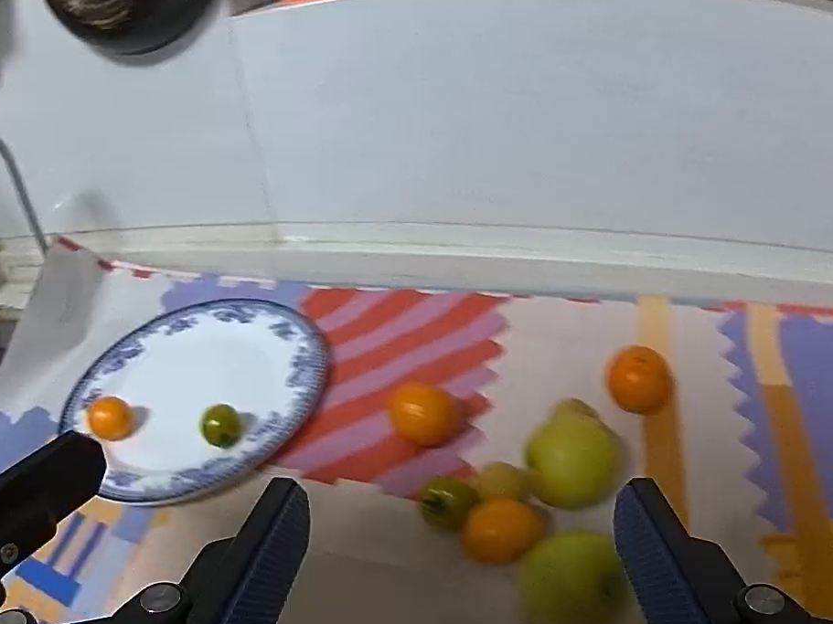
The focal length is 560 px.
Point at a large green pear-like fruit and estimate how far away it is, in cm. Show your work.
Pixel: (573, 460)
Edge pixels: (537, 497), (608, 426)
Apparent size = √((608 − 537)² + (497 − 426)²) = 100 px
True size ≈ 5.1 cm
Distance = focal length × true size / apparent size = 560 × 5.1 / 100 = 28.6 cm
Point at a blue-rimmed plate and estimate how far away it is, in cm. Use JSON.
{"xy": [272, 337], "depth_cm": 42.0}
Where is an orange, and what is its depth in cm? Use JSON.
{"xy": [502, 529], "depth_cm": 25.4}
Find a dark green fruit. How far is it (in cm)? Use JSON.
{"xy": [450, 502], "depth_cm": 27.4}
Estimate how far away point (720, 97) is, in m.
0.325
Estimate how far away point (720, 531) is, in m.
0.265
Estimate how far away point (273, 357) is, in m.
0.403
